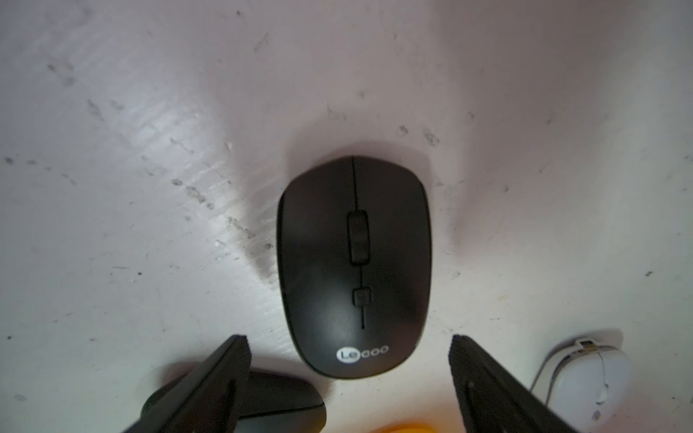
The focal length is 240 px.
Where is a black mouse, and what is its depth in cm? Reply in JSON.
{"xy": [352, 221], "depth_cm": 8.0}
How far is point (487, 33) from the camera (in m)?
0.08
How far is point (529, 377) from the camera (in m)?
0.18
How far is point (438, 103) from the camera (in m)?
0.09
